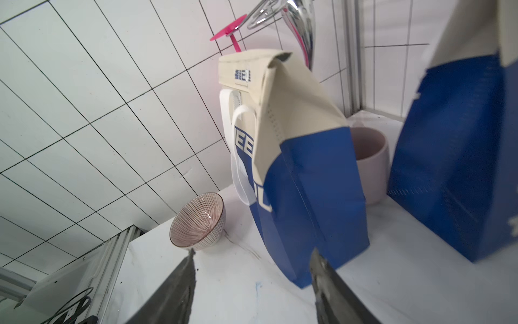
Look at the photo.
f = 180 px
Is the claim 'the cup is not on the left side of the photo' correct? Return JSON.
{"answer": "yes"}

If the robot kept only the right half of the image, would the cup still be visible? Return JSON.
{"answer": "yes"}

